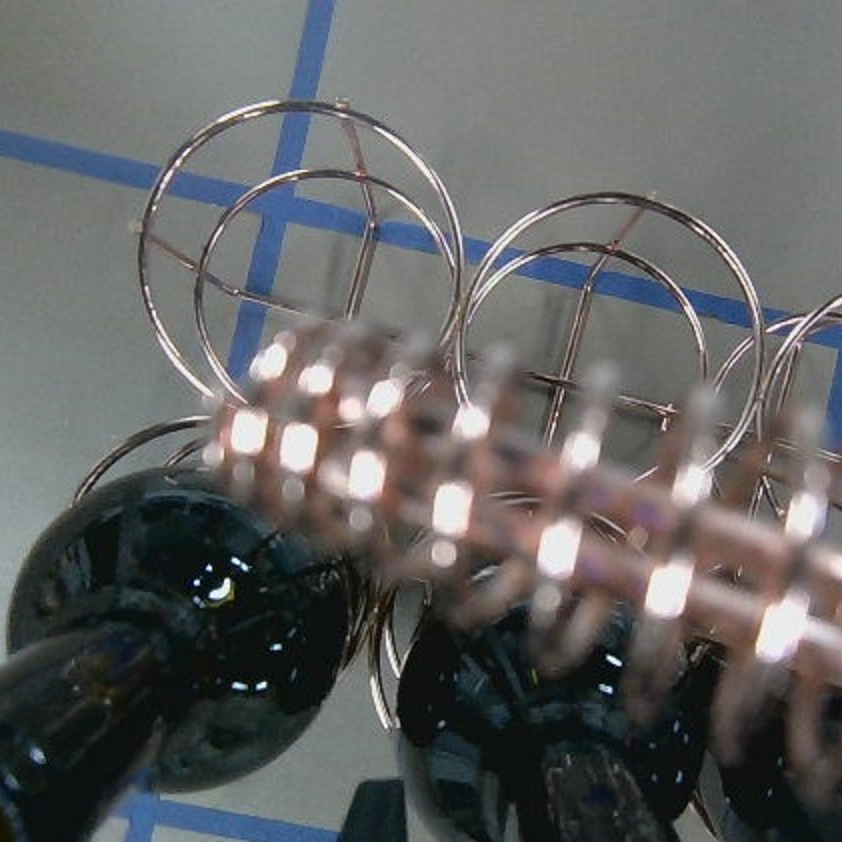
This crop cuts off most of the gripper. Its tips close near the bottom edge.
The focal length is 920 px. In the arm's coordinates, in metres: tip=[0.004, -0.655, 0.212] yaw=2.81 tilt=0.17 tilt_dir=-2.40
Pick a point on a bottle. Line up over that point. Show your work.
Bottle: pixel (181, 631)
Going straight down, the gripper lands at: (590, 821)
Error right in the picture ~ -0.072 m
Error up in the picture ~ 0.033 m
Picture right, in the arm's axes = (cos(yaw), sin(yaw)) = (cos(2.81), sin(2.81)) = (-0.946, 0.326)
Picture up, in the arm's axes = (-sin(yaw), cos(yaw)) = (-0.326, -0.946)
Move = error right * picture right + error up * picture up = -0.072 * (-0.946, 0.326) + 0.033 * (-0.326, -0.946) = (0.057, -0.055) m
Goal = tip + move = (0.004, -0.655) + (0.057, -0.055) = (0.061, -0.710) m
Length of the move = sqrt(0.057**2 + (-0.055)**2) = 0.079 m
Already lined up (within 0.02 m)? 0.079 >= 0.02, so no
